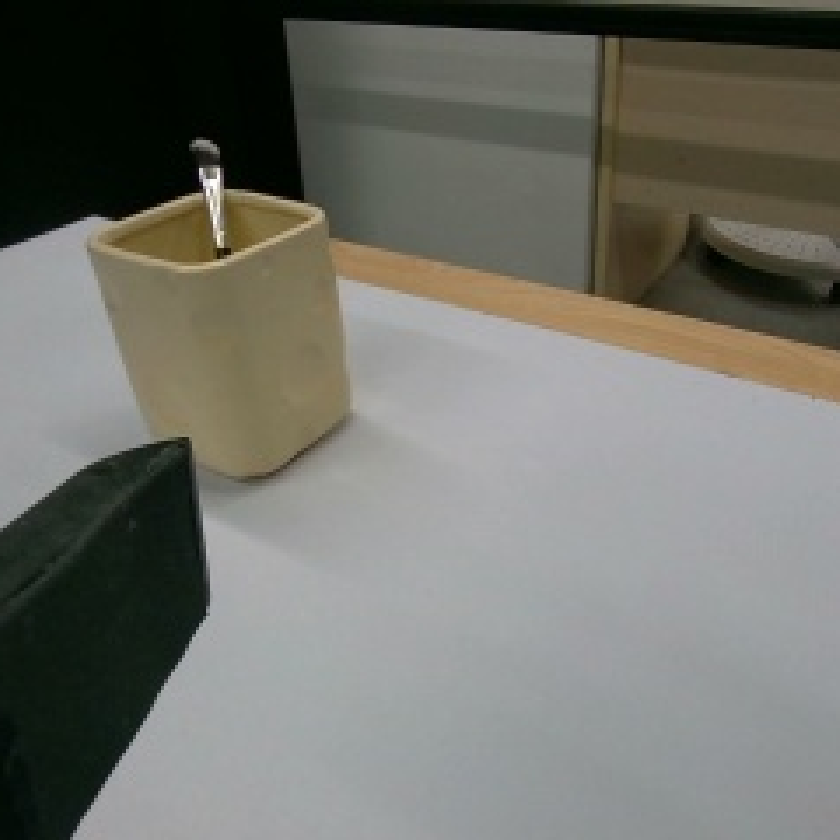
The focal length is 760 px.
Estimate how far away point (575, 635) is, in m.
0.274
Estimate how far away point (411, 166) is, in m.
1.686
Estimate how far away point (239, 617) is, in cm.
28.6
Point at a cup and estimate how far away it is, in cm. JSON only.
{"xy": [225, 323], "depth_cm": 30.0}
